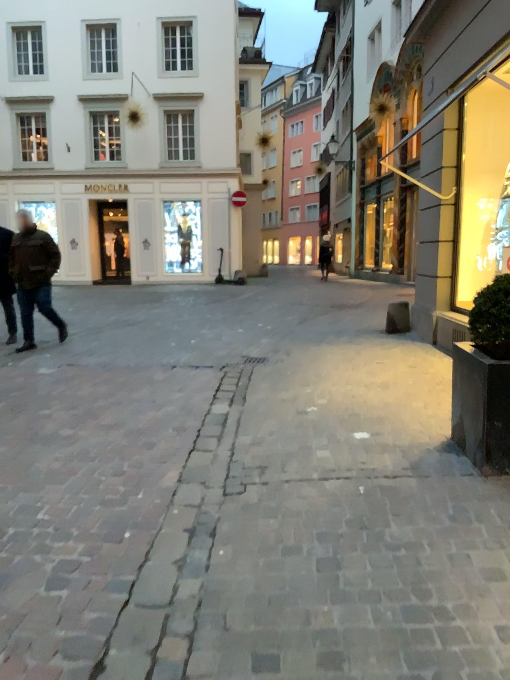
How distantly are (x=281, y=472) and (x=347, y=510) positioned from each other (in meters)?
0.54

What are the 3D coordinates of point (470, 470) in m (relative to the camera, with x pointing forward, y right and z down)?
(2.95, 1.12, 0.72)

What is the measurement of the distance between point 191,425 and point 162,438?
31 centimetres

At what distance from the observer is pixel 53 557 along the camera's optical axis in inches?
89.0

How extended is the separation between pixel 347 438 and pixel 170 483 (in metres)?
1.18

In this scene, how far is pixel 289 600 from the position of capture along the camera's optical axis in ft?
6.55

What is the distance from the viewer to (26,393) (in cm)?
467

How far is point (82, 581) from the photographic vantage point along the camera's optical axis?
2109 mm

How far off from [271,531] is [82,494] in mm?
997

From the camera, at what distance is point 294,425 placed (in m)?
3.84

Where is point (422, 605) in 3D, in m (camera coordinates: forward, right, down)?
(1.94, 0.57, 0.93)

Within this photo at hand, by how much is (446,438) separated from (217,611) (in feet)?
6.52

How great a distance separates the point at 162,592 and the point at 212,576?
0.20 meters

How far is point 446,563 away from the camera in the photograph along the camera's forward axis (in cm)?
217

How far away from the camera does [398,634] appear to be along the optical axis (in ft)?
5.90

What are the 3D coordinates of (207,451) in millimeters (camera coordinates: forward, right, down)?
(3424, -281, 717)

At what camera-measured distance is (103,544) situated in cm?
237

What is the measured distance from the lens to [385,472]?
9.83ft
